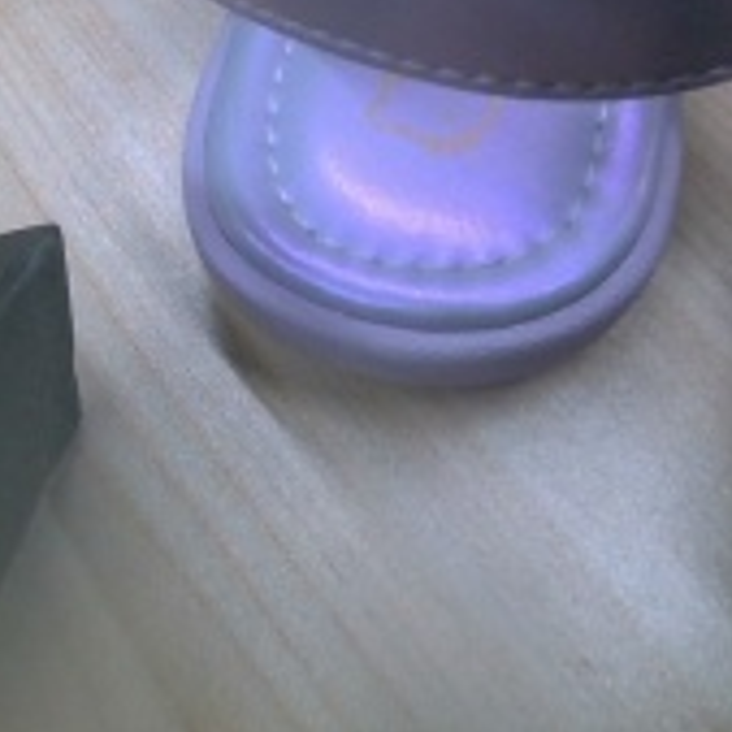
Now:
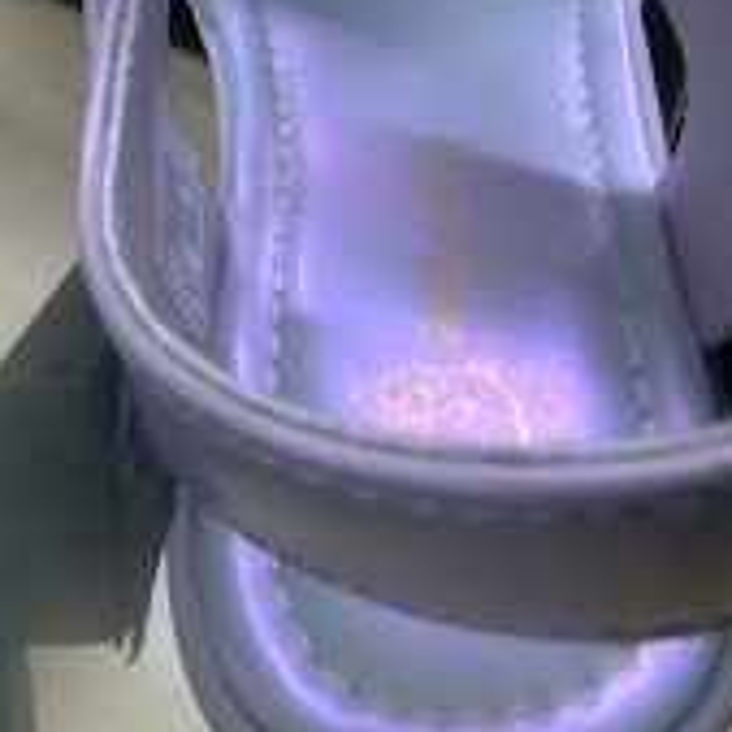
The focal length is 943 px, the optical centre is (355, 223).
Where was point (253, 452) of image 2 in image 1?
moved
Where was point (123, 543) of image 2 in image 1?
on the gripper
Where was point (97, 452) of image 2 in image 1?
on the gripper
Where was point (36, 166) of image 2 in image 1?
out of view
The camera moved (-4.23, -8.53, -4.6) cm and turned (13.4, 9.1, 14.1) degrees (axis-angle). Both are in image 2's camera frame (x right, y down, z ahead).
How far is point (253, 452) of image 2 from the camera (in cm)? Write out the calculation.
Match in image 1: it moved, so can't triangulate
Estimated depth: about 5.8 cm
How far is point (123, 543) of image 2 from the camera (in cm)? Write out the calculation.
Match in image 1: it moves with the camera, so can't triangulate
Estimated depth: about 7.2 cm
